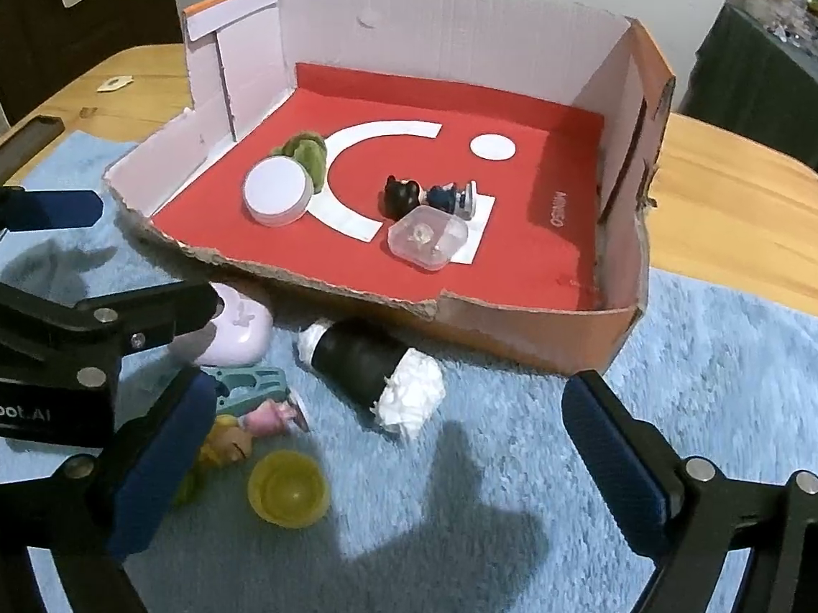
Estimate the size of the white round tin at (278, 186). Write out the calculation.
True size ≈ 4.0 cm
Edges: (260, 222), (292, 159)
Apparent size = √((292 − 260)² + (222 − 159)²) = 71 px
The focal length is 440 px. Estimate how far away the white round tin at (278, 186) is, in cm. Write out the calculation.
Depth = focal length × true size ÷ apparent size = 440 × 4.0 ÷ 71 = 24.8 cm
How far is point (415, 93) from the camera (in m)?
0.335
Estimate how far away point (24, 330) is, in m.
0.086
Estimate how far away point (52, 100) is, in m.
0.456
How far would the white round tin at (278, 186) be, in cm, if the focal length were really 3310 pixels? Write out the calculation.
Depth = focal length × true size ÷ apparent size = 3310 × 4.0 ÷ 71 = 186.5 cm
